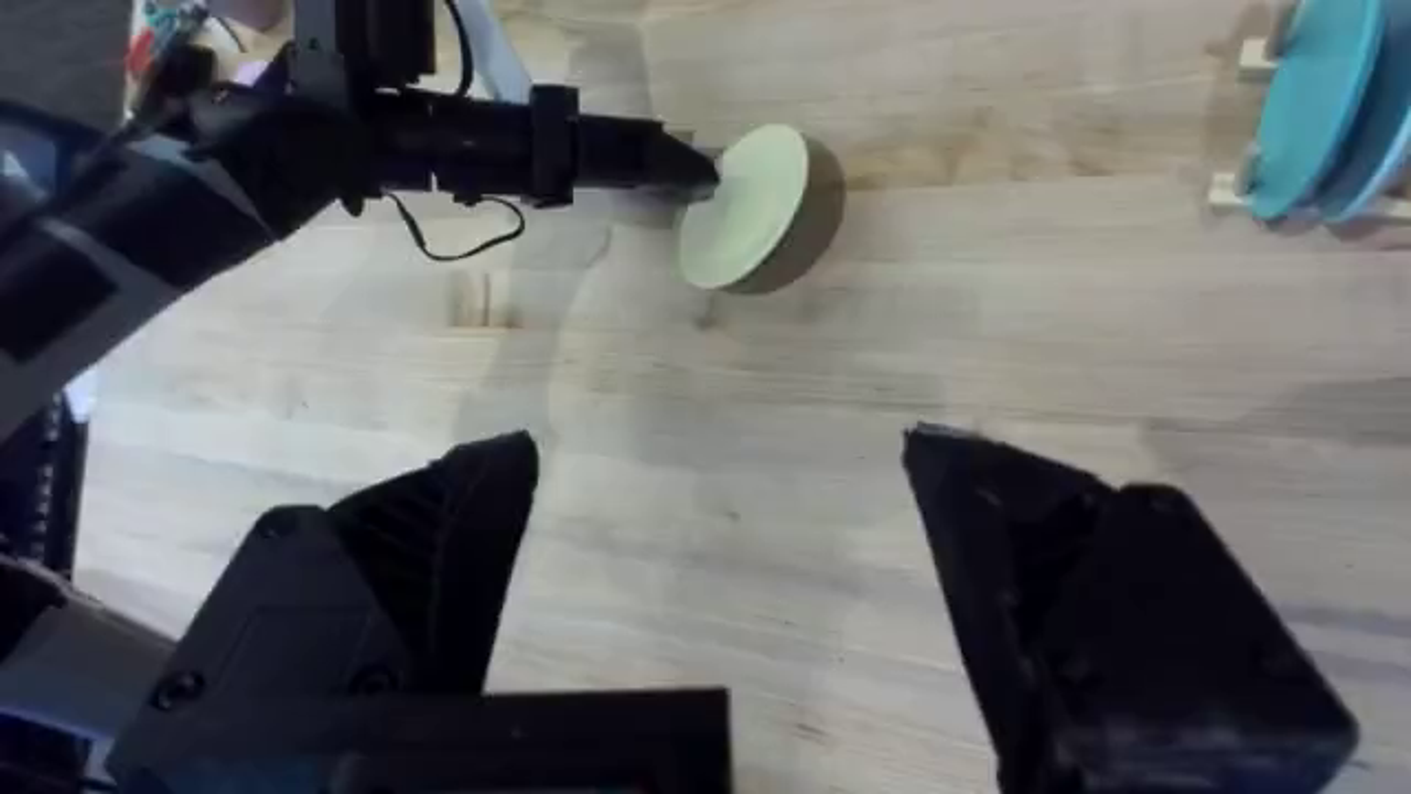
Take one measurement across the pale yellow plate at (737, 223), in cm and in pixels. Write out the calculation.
True size ≈ 11.4 cm
Edges: (694, 283), (797, 131)
Size in the image = √((797 - 694)² + (283 - 131)²) = 184 px
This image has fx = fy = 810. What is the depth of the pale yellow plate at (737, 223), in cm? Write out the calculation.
Distance from the camera = focal length × true size / size in the image = 810 × 11.4 / 184 = 50.2 cm
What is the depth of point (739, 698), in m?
0.519
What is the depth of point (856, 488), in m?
0.493
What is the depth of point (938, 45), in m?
0.488
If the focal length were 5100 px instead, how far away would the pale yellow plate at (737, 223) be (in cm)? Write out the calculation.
Distance from the camera = focal length × true size / size in the image = 5100 × 11.4 / 184 = 316.0 cm
